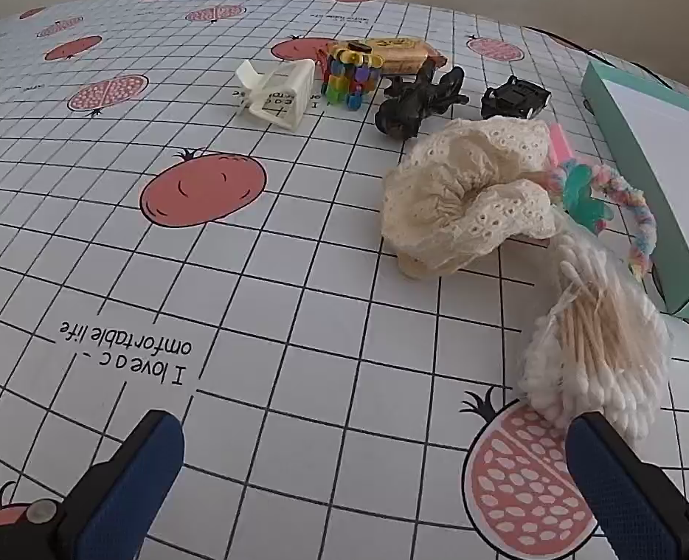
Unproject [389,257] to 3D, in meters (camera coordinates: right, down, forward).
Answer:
(0.021, -0.010, 0.212)

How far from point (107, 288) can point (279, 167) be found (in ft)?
0.389

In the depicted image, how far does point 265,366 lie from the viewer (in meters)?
0.172

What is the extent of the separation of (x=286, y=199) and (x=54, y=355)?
0.460 ft

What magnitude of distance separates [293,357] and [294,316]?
0.065 feet

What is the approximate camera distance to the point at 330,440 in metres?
0.154

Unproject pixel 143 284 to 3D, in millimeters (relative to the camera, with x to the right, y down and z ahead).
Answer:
(-93, 2, 195)

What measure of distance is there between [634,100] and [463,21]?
22.9cm

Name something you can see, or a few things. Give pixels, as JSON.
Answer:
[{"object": "pastel twisted band", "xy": [640, 214]}]

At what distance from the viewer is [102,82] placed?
0.337 metres

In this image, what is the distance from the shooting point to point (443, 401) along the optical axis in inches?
6.51

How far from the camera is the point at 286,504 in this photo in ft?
0.451

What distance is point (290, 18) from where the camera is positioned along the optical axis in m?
0.444

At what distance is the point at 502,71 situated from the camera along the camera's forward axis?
1.246 feet

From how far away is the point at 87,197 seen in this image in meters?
0.233

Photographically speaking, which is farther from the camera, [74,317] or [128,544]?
[74,317]

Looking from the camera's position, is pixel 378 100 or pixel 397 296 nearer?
pixel 397 296

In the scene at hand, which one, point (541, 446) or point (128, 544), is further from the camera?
point (541, 446)
